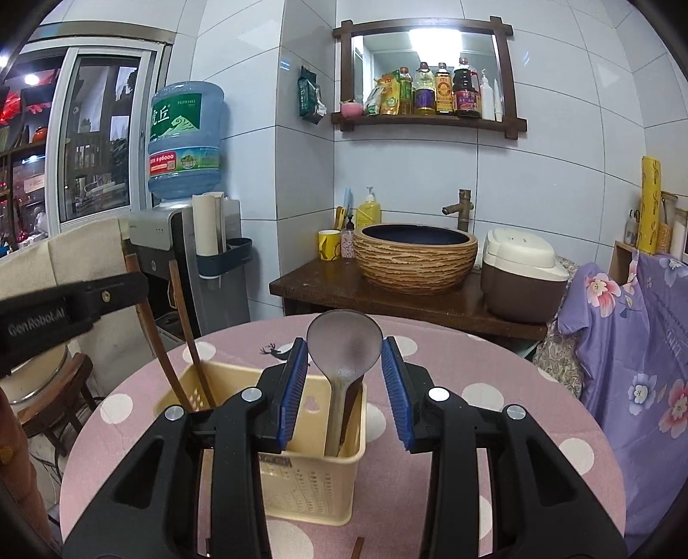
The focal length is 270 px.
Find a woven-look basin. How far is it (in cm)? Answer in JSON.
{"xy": [400, 257], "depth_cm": 63.6}
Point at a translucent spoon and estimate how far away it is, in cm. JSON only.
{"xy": [345, 340], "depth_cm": 12.2}
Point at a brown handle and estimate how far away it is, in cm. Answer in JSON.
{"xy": [144, 309], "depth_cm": 12.4}
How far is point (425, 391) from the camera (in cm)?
8.1
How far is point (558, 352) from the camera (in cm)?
49.2
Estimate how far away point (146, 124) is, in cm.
67.6
